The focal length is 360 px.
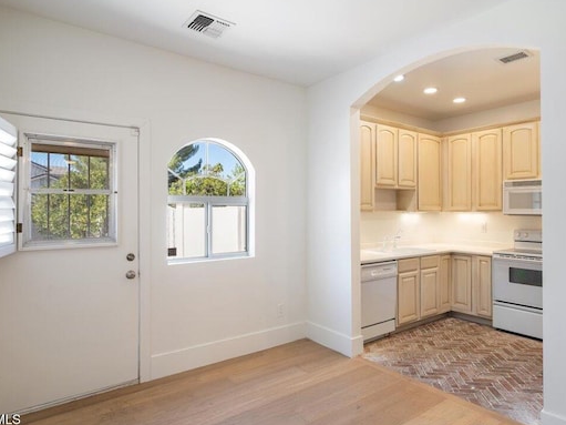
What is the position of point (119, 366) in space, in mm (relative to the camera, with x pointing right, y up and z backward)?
(-1342, -1262, -3049)

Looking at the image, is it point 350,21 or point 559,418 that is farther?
point 350,21

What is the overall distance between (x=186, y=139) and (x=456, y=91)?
325 centimetres

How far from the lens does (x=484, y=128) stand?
473 cm

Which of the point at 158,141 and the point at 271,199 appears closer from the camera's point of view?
the point at 158,141

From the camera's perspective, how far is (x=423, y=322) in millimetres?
4651

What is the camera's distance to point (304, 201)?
13.8ft

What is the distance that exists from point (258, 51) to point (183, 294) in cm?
231

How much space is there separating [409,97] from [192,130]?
284 cm

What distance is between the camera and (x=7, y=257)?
2607 millimetres

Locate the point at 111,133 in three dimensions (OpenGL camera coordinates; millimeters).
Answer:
(-1404, 647, -2998)

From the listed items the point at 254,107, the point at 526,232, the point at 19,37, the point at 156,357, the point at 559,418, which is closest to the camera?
the point at 559,418

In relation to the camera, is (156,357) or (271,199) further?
(271,199)

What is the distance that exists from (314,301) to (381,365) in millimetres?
995

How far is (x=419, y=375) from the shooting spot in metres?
3.20

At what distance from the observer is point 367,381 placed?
312cm

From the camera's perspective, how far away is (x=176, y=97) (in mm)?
3315

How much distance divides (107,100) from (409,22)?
247 centimetres

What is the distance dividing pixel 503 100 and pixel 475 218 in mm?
1683

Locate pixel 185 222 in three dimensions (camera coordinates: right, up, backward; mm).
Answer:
(-937, -94, -3527)

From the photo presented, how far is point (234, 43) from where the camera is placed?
309cm

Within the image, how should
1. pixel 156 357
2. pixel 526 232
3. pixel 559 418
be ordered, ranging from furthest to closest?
pixel 526 232, pixel 156 357, pixel 559 418

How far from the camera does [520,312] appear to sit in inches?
162
